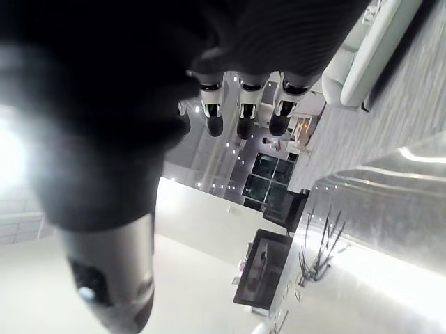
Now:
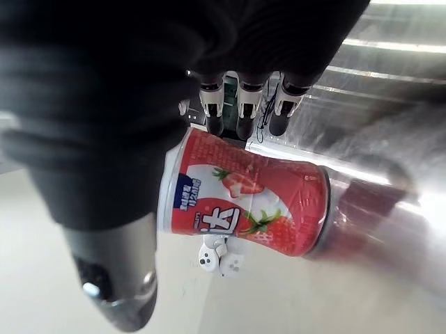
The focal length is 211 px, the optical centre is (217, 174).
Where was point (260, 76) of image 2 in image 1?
on the gripper
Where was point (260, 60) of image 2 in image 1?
on the gripper
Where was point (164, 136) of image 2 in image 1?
on the gripper
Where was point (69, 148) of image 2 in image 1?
on the gripper
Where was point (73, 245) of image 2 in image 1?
on the gripper
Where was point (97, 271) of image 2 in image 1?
on the gripper
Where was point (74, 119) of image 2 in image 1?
on the gripper
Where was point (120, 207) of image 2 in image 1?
on the gripper
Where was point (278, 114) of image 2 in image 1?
on the gripper
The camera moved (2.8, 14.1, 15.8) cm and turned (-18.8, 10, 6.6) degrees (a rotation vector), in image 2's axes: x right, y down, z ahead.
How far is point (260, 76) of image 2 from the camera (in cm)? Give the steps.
In image 1: it moves with the camera, so can't triangulate
Depth ≈ 12.0 cm
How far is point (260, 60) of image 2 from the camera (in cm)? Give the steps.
In image 1: it moves with the camera, so can't triangulate
Depth ≈ 8.6 cm
